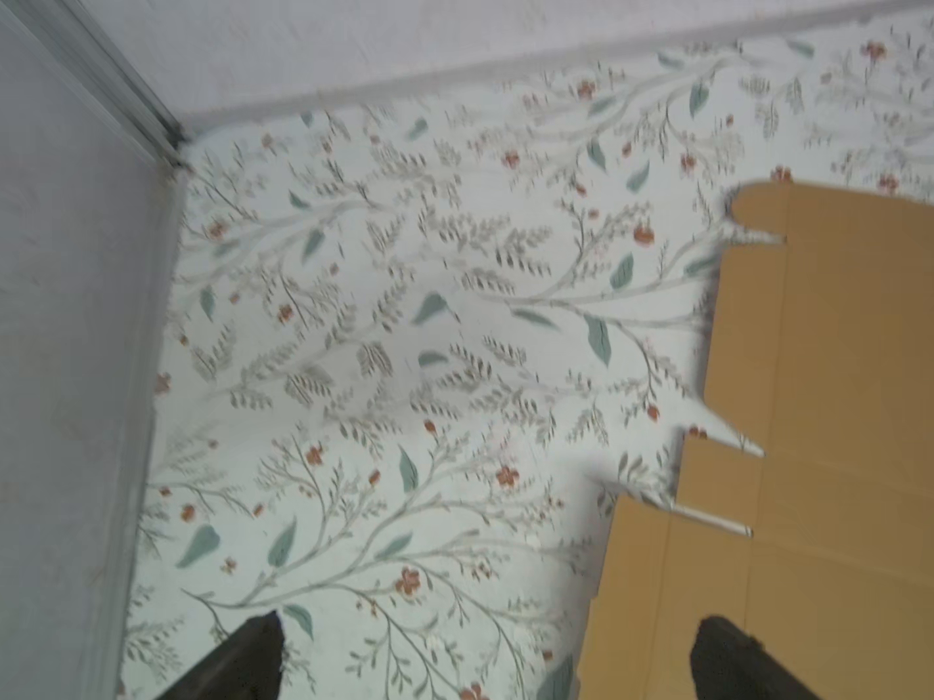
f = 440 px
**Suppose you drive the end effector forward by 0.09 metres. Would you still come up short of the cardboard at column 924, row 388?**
yes

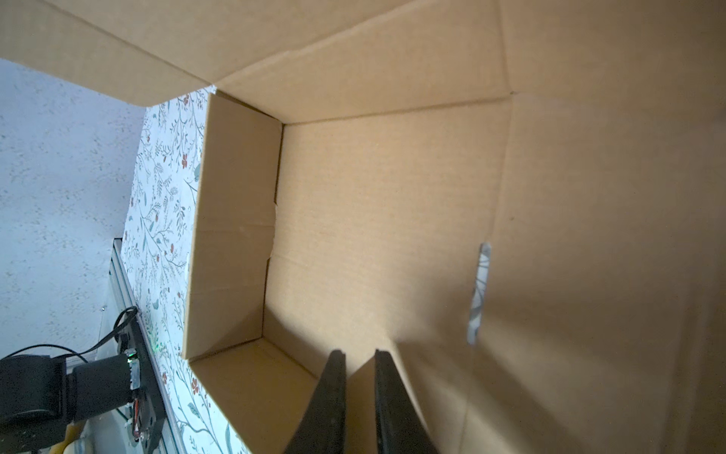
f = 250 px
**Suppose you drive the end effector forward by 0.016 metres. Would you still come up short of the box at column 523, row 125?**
yes

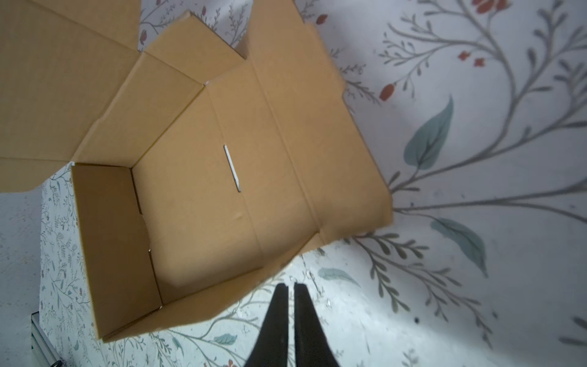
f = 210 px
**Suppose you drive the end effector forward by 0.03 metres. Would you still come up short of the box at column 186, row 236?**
yes

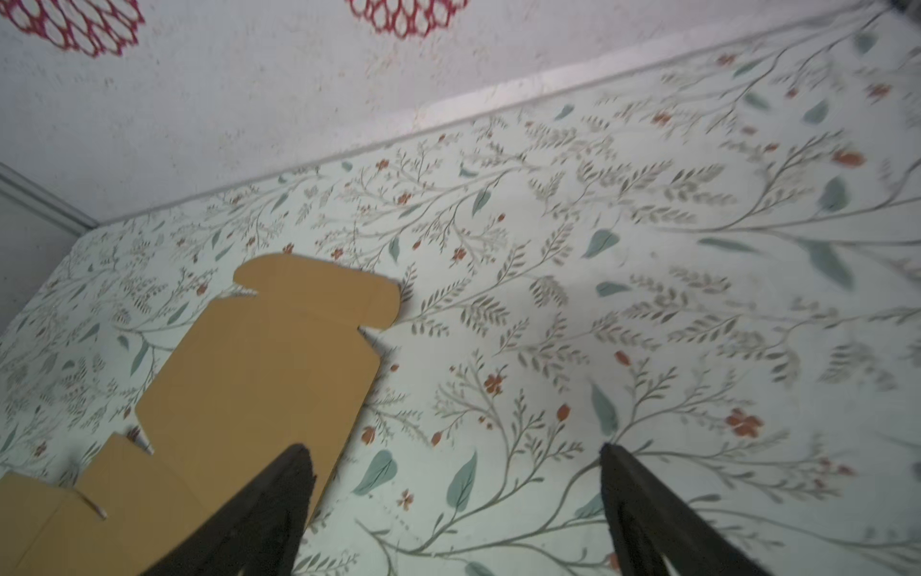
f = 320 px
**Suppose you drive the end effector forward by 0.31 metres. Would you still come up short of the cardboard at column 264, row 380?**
no

